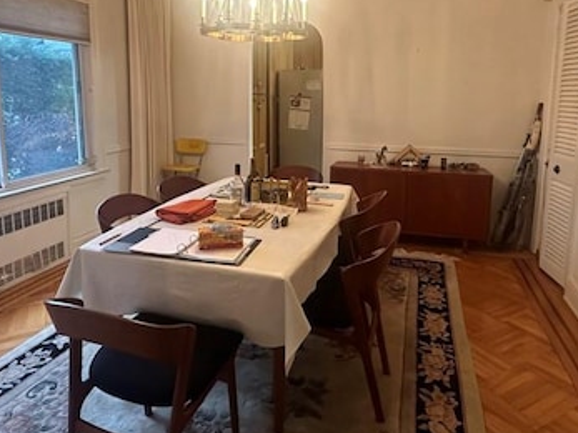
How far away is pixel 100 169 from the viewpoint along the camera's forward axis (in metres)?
4.02

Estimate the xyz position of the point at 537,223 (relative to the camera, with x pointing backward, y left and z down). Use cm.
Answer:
(-395, -222, 3)

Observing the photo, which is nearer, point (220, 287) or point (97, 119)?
point (220, 287)

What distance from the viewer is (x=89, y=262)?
1.85 meters

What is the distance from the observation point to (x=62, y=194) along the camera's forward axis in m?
3.61

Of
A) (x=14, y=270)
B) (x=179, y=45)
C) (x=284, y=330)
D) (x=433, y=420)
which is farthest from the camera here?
(x=179, y=45)

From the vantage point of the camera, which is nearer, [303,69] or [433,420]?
[433,420]

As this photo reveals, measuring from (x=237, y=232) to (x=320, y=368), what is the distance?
97cm

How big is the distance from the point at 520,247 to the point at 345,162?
1.82 m

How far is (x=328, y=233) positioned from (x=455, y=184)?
2.23 m

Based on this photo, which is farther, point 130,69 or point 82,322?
point 130,69

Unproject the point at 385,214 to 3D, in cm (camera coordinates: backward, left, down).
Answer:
(-414, -91, -6)

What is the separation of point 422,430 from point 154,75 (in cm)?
390

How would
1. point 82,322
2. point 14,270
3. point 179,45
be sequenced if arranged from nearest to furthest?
1. point 82,322
2. point 14,270
3. point 179,45

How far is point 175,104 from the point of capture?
4.91 meters

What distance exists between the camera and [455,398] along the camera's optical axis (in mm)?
2244

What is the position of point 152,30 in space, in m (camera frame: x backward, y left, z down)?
(-4.22, 1.45, -1.97)

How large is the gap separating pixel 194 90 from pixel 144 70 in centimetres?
74

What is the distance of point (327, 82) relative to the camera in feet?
14.4

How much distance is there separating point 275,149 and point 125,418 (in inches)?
146

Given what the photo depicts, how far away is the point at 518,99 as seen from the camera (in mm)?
3952

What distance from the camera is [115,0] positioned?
382 centimetres

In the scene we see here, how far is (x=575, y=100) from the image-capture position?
10.3ft
